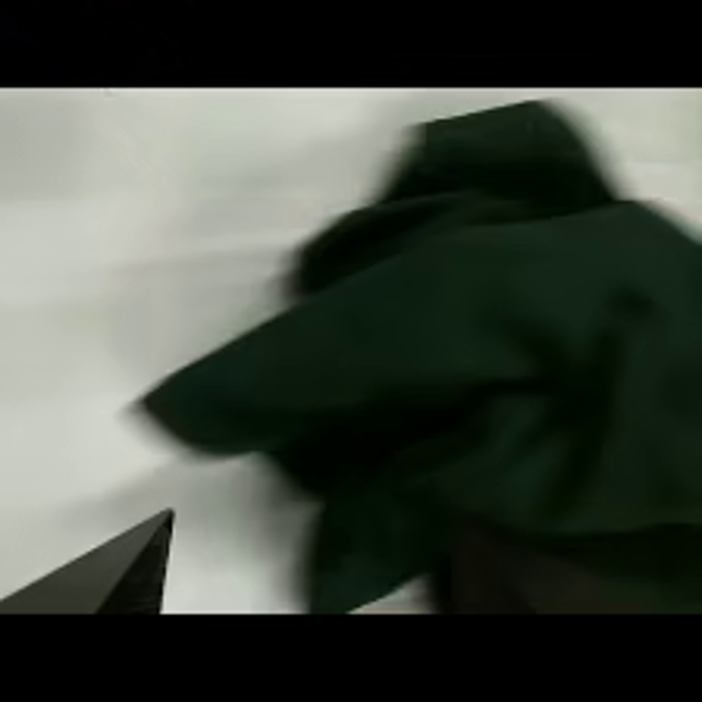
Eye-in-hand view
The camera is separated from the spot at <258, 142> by 0.322m.
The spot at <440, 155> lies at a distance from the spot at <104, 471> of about 0.205m.
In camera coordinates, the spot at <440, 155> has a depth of 0.326m.
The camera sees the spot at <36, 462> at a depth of 0.303m.
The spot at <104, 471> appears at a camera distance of 0.309m.
